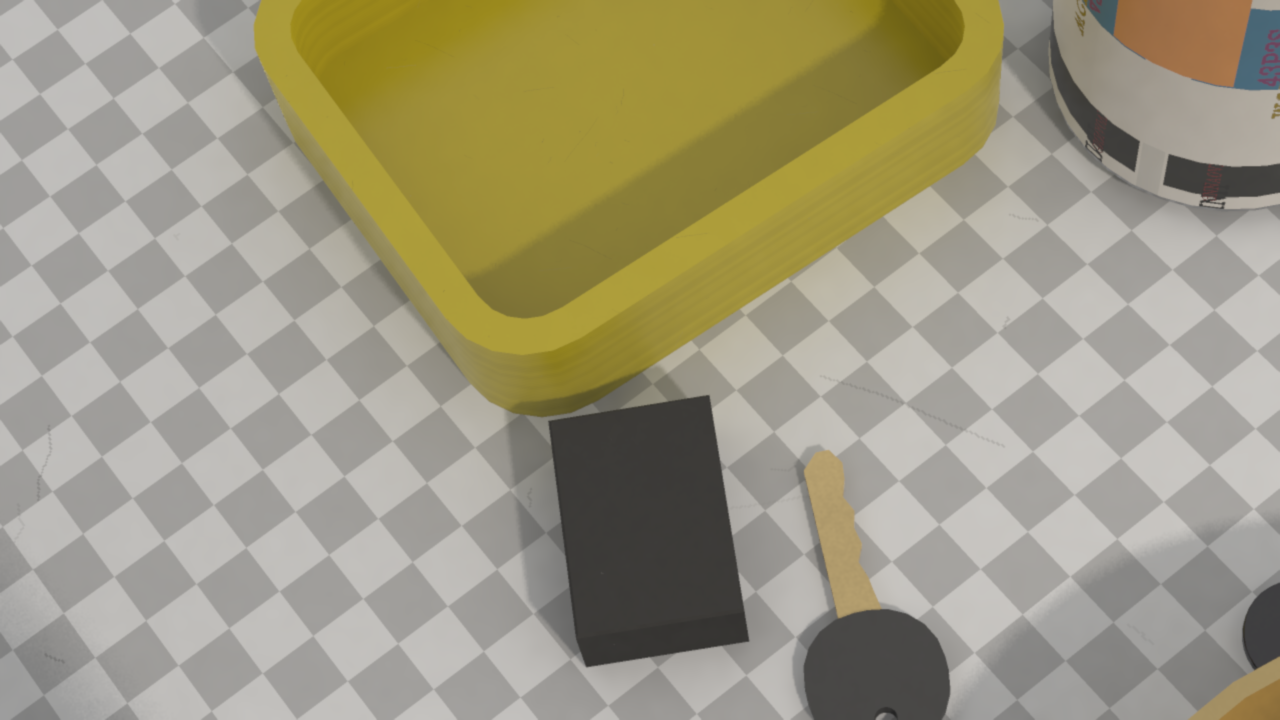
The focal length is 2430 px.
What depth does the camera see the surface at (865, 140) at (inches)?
17
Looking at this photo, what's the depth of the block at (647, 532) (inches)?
17
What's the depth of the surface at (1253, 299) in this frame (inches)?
18
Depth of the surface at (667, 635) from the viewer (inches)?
16
